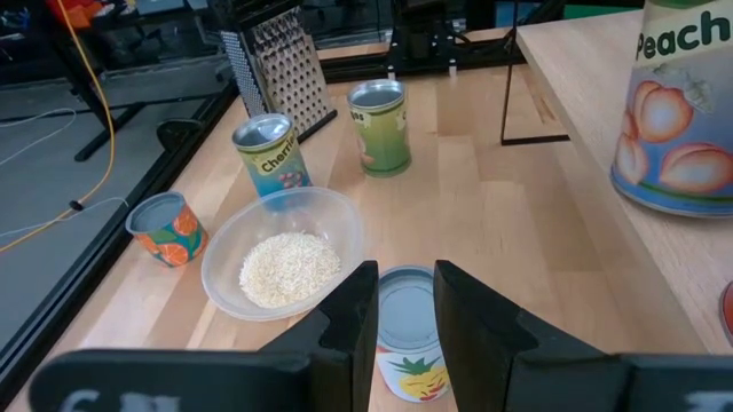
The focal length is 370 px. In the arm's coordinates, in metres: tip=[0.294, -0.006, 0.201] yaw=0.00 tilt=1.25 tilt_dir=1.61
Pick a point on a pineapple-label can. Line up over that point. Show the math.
Pineapple-label can: at (407, 348)
Where the gripper would land: below the image
Error right in the image ~ -0.003 m
Error up in the image ~ 0.049 m
Image right, in the arm's axes = (cos(yaw), sin(yaw)) = (cos(0.00), sin(0.00)) = (1.000, 0.000)
Image up, in the arm's axes = (-sin(yaw), cos(yaw)) = (0.000, 1.000)
Move = error right * image right + error up * image up = -0.003 * (1.000, 0.000) + 0.049 * (0.000, 1.000) = (-0.003, 0.049) m
Target = tip + move = (0.294, -0.006) + (-0.003, 0.049) = (0.291, 0.043) m
Length of the move = sqrt((-0.003)**2 + 0.049**2) = 0.049 m
Lined up already (within 0.02 m)? 0.049 >= 0.02, so no
